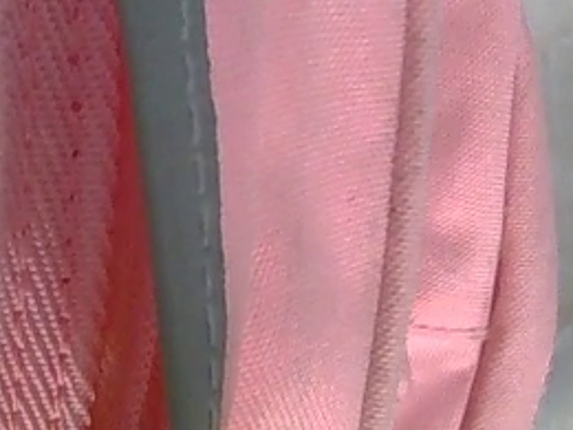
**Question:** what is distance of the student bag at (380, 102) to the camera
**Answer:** ~5.3in

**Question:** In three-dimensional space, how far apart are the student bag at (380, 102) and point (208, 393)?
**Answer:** ~2.8in

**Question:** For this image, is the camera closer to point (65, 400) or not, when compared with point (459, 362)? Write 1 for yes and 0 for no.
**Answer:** 1

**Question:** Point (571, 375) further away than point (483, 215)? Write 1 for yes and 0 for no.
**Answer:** 1

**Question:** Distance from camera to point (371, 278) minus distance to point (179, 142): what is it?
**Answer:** ~2.5in

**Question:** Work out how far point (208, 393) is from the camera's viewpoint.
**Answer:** ~2.9in

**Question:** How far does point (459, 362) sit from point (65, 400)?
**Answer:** ~3.7in

